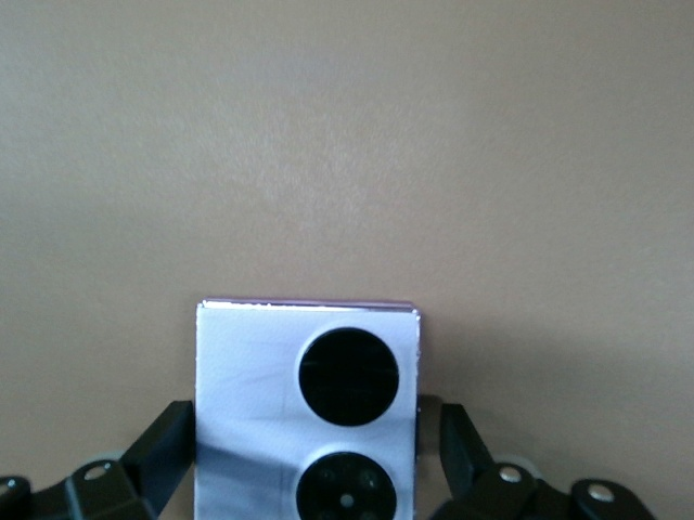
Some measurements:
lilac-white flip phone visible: Y.
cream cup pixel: Not in the image.
